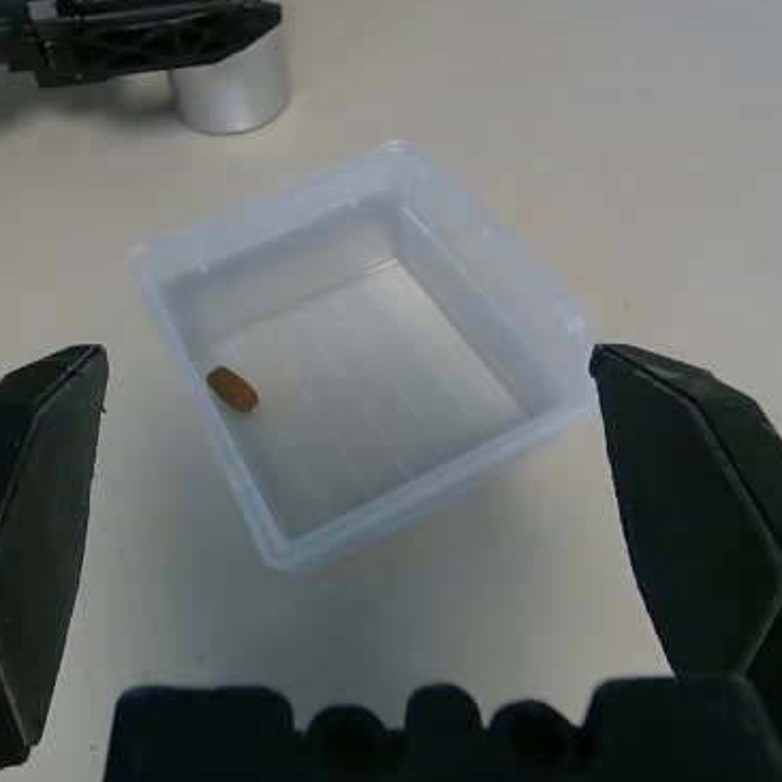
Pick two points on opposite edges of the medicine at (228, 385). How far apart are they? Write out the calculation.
Actual size ≈ 2.0 cm
Opposite edges: (212, 372), (253, 407)
Apparent size = √((253 − 212)² + (407 − 372)²) = 54 px
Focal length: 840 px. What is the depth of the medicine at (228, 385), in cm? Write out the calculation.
Depth = focal length × actual size / apparent size = 840 × 2.0 / 54 = 31.1 cm
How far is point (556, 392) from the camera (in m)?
0.282
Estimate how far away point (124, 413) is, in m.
0.303
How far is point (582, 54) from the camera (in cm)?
40.6
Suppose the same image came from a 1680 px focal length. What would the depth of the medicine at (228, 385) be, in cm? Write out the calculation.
Depth = focal length × actual size / apparent size = 1680 × 2.0 / 54 = 62.2 cm
